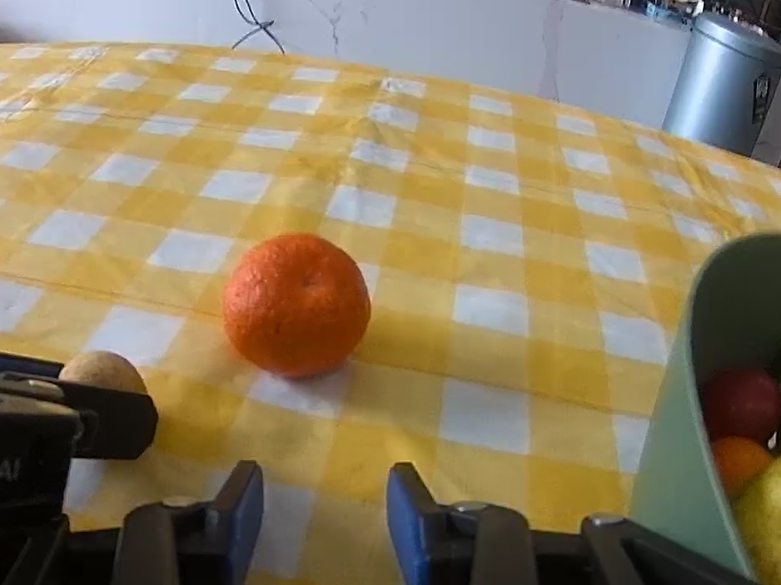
The estimated width of the orange near <296, 299> is 4.6 centimeters.
